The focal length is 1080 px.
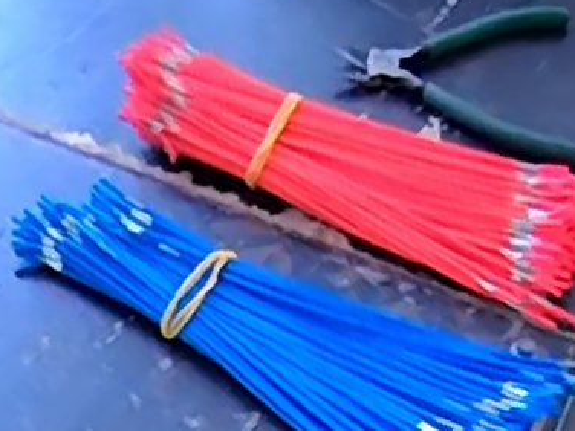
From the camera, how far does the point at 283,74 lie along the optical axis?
63.5 cm

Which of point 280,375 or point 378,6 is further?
point 378,6

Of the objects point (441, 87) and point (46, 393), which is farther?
point (441, 87)

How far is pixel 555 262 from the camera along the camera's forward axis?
49.6cm

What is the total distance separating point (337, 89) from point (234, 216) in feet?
0.390

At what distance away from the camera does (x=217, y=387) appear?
47.1 centimetres

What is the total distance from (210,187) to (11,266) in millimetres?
104

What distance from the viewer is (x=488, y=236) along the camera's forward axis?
502 millimetres

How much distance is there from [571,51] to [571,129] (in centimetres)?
7.6

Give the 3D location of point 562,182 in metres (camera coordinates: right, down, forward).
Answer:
(0.134, -0.016, 0.521)

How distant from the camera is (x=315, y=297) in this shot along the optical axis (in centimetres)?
49.6

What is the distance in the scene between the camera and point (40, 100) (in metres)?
0.601

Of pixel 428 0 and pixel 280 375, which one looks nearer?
pixel 280 375

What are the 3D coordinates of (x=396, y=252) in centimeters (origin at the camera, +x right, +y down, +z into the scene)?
(5.2, 1.8, 51.4)

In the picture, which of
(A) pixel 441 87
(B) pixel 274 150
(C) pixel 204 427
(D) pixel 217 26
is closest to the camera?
(C) pixel 204 427

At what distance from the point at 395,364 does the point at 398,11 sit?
11.22 inches

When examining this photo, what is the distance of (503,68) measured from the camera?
618mm

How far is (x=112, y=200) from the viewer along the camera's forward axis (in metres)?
0.524

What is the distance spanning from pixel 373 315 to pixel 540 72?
0.691 feet

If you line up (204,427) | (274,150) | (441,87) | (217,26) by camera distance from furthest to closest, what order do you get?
(217,26)
(441,87)
(274,150)
(204,427)

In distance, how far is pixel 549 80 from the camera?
61.3 centimetres

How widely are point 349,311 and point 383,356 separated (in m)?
0.033

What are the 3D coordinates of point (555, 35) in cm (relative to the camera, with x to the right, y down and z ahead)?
(16.3, -10.9, 64.7)
